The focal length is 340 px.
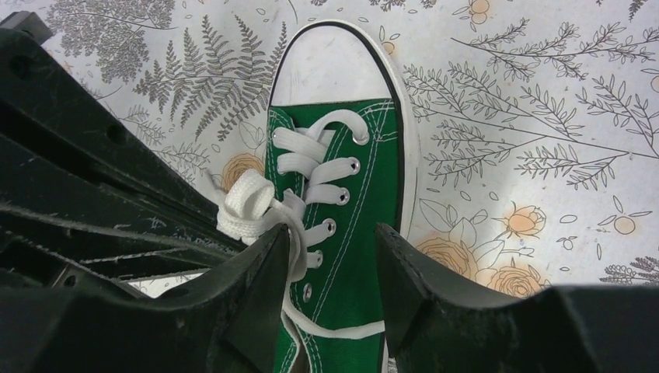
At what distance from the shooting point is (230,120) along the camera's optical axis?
0.832ft

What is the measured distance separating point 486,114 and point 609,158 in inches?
2.67

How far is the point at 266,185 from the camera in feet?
0.422

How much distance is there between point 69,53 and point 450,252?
1.237 ft

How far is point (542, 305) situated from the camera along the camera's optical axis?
36 mm

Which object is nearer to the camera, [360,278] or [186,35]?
[360,278]

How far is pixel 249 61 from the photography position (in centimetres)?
25.3

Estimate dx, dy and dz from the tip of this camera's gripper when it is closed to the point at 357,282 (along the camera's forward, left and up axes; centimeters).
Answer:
(3.0, -1.4, -3.1)

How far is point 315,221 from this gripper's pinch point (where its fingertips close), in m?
0.024

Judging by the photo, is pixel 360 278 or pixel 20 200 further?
pixel 360 278

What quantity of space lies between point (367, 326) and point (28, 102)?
0.164 m

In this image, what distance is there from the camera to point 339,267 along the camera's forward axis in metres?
0.178

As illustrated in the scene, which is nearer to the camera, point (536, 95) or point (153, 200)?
point (153, 200)

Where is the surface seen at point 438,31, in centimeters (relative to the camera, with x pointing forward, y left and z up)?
(21.3, -6.8, 10.1)

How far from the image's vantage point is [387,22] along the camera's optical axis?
224 millimetres

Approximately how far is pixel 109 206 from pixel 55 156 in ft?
0.077

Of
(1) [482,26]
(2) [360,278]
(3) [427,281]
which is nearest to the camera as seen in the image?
(3) [427,281]

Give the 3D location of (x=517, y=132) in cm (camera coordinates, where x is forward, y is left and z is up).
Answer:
(19.5, -10.8, 3.4)

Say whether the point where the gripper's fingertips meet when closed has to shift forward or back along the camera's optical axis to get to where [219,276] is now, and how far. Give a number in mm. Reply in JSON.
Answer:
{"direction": "back", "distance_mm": 60}

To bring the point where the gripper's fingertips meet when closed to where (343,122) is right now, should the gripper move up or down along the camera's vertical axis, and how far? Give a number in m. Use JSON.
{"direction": "up", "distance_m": 0.054}

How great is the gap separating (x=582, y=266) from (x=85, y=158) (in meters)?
0.237

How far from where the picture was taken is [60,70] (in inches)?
4.43

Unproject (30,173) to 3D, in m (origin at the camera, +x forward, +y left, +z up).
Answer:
(0.104, 0.095, 0.005)

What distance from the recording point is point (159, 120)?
10.79 inches

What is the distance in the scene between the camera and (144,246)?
0.469 ft

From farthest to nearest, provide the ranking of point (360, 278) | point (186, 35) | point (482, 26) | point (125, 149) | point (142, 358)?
1. point (186, 35)
2. point (482, 26)
3. point (360, 278)
4. point (125, 149)
5. point (142, 358)

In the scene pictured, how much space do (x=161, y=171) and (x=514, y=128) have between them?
188mm
